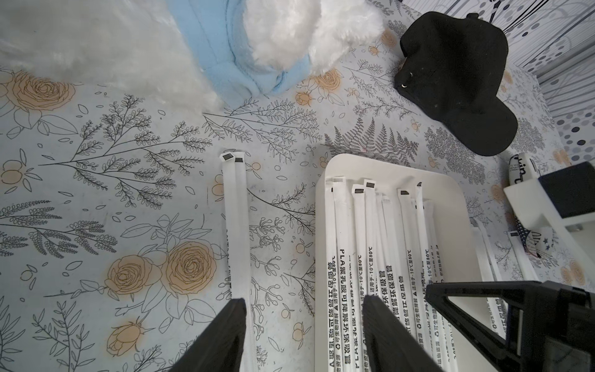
Prompt: What direction, left or right, puts the gripper in line with the shallow white tray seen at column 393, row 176?
Response: right

Prompt: How far back from the lens is the shallow white tray? Measure in cm.
Response: 24.4

